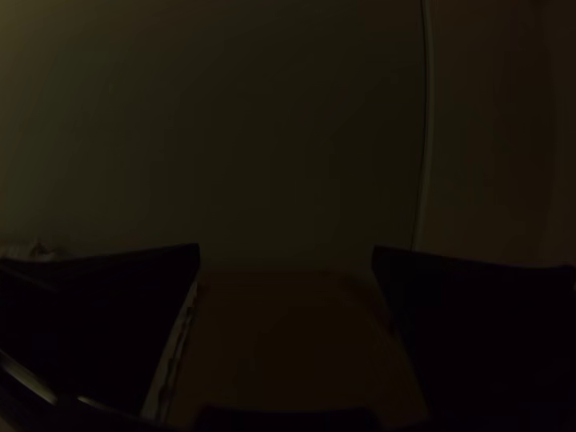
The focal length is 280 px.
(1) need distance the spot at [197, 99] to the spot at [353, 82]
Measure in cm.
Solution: 37 cm
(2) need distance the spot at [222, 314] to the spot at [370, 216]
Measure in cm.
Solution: 44 cm
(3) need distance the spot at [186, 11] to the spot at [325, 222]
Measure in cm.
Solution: 60 cm
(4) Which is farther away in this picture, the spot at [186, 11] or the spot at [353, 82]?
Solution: The spot at [353, 82]
